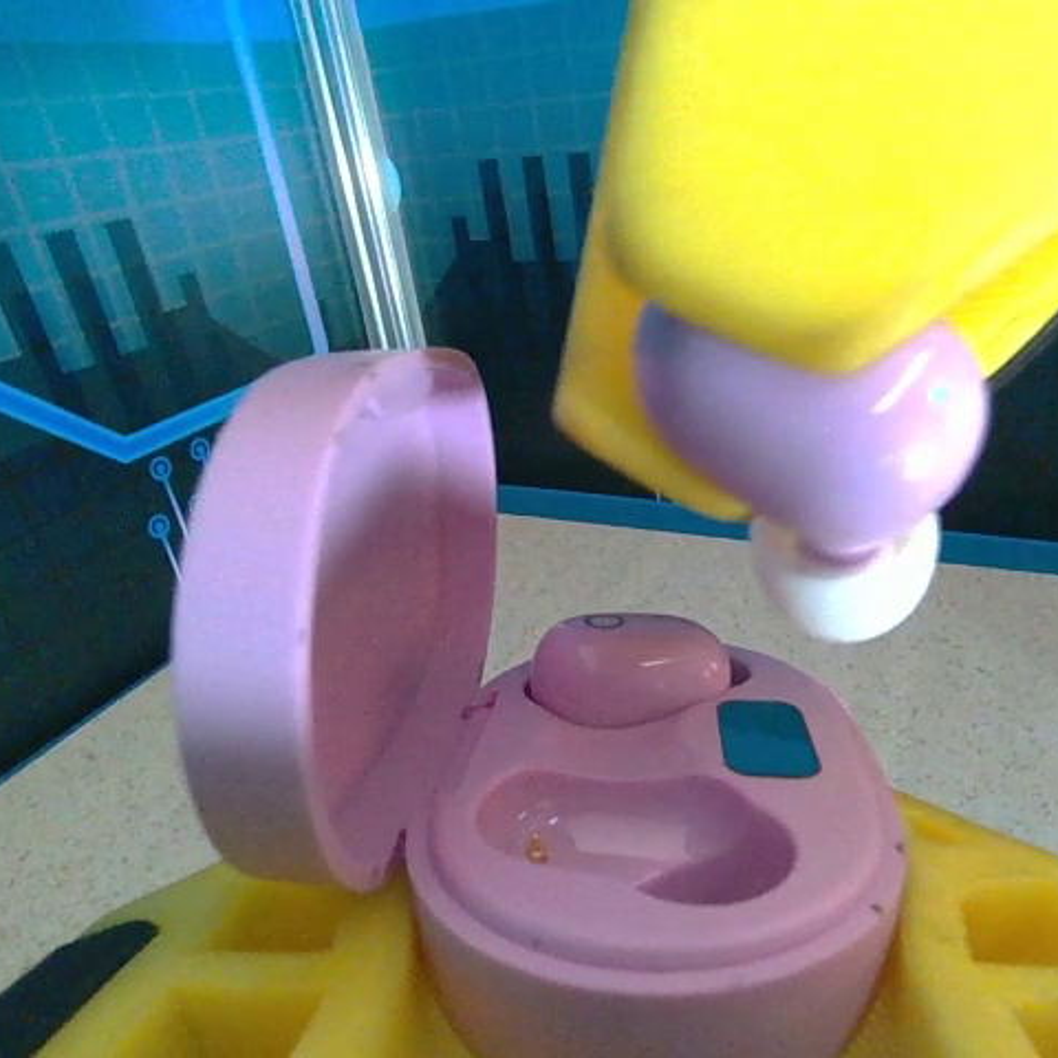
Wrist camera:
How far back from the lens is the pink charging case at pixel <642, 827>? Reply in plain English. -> Depth: 6.8cm.
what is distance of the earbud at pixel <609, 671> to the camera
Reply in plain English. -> I'd say 8.1cm.
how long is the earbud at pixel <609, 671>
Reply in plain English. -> Maybe 1.9cm.
